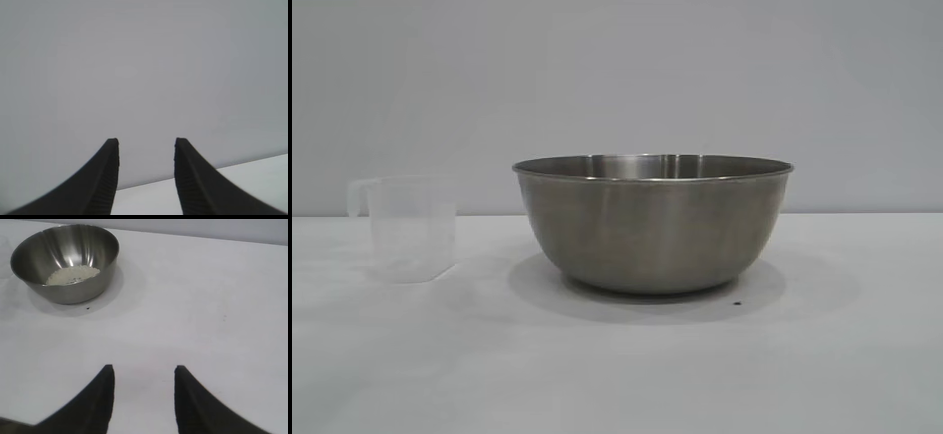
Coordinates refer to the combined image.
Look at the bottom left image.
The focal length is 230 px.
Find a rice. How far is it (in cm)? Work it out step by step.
Position in the image: (72, 274)
Opposite edges: (47, 280), (99, 269)
Size in the image = √((99 − 47)² + (280 − 269)²) = 53 px
Physical size ≈ 11.0 cm
Distance = focal length × physical size / size in the image = 230 × 11.0 / 53 = 47.7 cm
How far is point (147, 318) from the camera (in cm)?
42.2
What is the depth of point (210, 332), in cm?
39.9
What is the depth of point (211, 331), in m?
0.402
